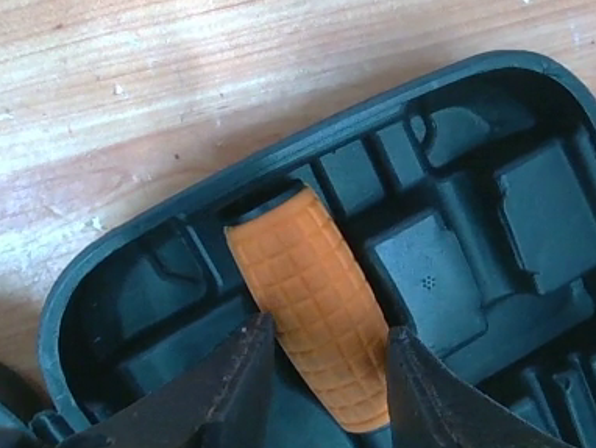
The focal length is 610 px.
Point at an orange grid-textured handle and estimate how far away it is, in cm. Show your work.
Location: (301, 272)
Edge pixels: (268, 212), (383, 425)
Size in pixels = sqrt((383 - 268)^2 + (425 - 212)^2) = 242 px
Physical size ≈ 6.1 cm
Distance from the camera = focal length * physical size / size in pixels = 610 * 6.1 / 242 = 15.4 cm
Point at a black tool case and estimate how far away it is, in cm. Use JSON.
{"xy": [479, 194], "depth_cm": 16.1}
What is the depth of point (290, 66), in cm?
15.9
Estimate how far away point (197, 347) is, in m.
0.153
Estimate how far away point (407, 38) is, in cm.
16.4
